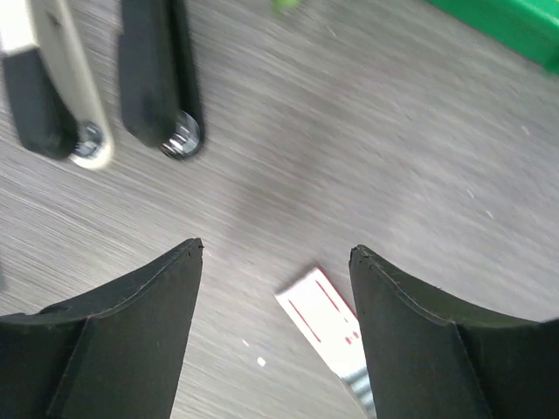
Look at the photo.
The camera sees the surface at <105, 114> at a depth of 255 mm.
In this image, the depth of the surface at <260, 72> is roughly 245 mm.
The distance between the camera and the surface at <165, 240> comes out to 262 mm.
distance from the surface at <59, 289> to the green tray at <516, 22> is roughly 373 mm
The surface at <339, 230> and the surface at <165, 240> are 133 mm apart.
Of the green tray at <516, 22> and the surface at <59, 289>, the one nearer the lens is the green tray at <516, 22>.
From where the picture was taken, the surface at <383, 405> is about 102 mm away.
